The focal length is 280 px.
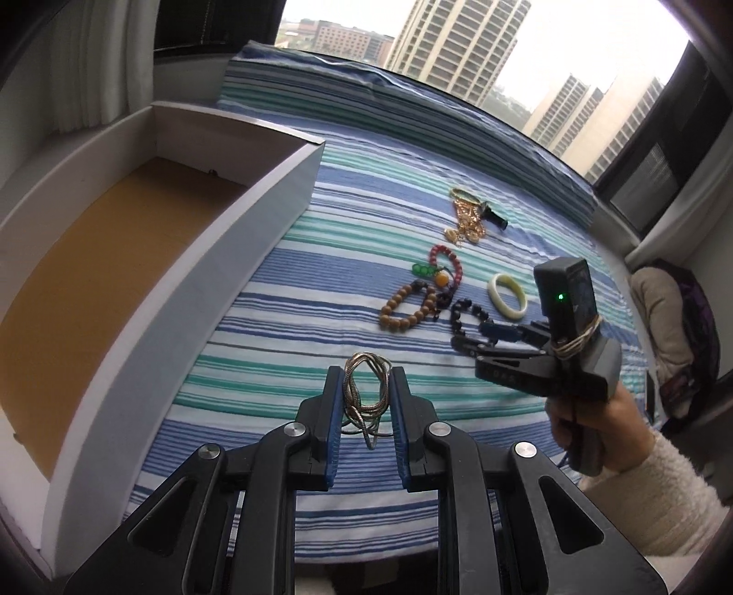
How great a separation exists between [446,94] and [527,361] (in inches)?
27.97

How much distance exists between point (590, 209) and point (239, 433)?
114.4cm

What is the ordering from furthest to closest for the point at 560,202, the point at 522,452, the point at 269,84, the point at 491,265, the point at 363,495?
the point at 560,202 → the point at 269,84 → the point at 491,265 → the point at 363,495 → the point at 522,452

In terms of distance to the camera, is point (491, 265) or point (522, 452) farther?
point (491, 265)

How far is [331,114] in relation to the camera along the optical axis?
1.764ft

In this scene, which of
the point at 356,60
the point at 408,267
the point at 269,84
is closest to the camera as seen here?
the point at 408,267

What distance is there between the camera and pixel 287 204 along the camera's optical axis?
285 mm

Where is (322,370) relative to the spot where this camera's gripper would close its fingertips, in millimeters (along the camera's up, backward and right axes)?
(-28, -123, -38)

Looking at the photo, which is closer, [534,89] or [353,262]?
[353,262]

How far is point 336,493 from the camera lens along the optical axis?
0.195 meters

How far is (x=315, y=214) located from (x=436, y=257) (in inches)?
7.07

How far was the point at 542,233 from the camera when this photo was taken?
23.05 inches

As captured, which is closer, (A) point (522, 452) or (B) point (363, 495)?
(A) point (522, 452)

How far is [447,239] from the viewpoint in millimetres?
425

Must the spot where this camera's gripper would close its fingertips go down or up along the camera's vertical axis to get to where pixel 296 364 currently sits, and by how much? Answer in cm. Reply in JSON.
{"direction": "down", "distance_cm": 2.1}

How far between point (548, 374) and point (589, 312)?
64 millimetres

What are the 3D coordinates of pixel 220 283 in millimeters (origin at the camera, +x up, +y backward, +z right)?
(16, -213, -119)

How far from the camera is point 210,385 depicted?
8.34 inches

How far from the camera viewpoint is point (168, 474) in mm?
156

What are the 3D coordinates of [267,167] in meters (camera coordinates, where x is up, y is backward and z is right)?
(0.173, -0.316, -0.122)

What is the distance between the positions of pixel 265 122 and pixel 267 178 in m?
0.130

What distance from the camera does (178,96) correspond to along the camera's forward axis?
17.68 inches

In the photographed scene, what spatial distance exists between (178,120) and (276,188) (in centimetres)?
25.4

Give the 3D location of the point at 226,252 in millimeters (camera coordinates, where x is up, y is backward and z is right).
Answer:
(39, -198, -107)

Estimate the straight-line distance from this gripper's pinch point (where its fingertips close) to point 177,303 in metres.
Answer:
0.129

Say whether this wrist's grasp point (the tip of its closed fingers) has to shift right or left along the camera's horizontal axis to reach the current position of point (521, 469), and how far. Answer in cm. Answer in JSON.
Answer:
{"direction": "right", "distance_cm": 4.0}

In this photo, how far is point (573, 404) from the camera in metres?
0.167
